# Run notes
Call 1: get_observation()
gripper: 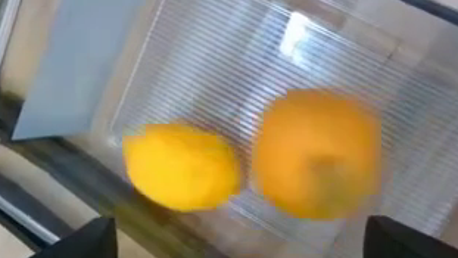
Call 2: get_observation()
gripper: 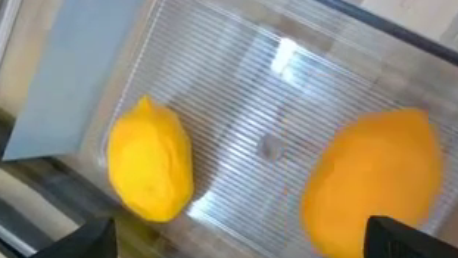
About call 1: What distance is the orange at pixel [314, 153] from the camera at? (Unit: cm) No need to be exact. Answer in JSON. {"answer_cm": 21}
